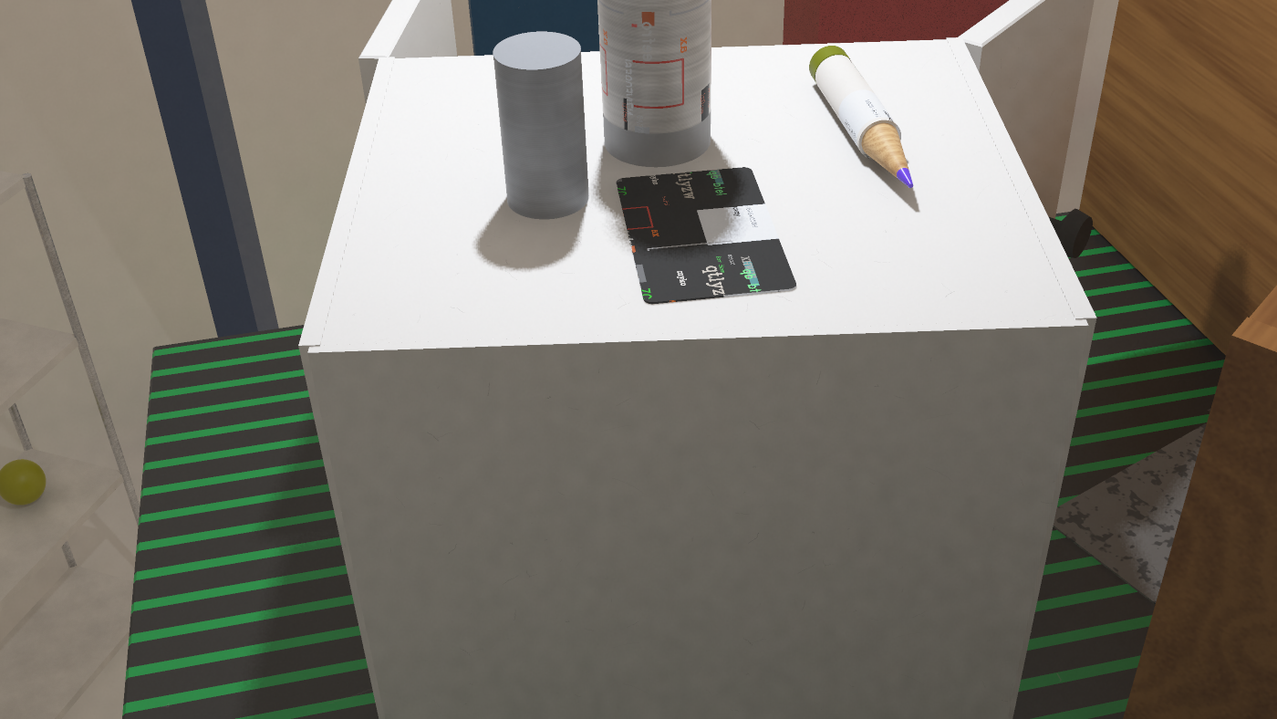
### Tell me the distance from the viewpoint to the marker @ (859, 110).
around 56.3 centimetres

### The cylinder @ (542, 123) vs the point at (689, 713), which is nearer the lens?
the cylinder @ (542, 123)

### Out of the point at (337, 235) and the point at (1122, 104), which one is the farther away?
the point at (1122, 104)

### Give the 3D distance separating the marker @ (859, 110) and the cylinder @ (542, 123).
around 13.4 centimetres

